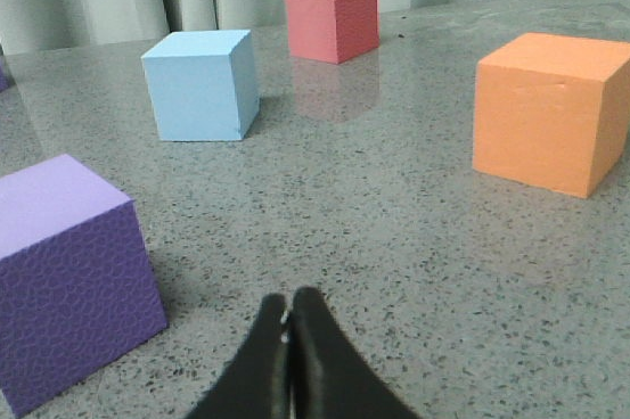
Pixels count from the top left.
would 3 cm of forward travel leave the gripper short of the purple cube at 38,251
yes
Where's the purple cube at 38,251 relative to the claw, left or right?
Pretty sure it's left.
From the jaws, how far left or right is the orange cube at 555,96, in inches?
Best guess: 4.8 in right.
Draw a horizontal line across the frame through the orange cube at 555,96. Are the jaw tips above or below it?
The jaw tips appear below the orange cube at 555,96 in the frame.
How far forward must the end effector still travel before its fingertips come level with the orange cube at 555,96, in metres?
Roughly 0.164 m ahead of the tips.
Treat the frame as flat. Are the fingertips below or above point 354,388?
In the frame, the fingertips are above point 354,388.
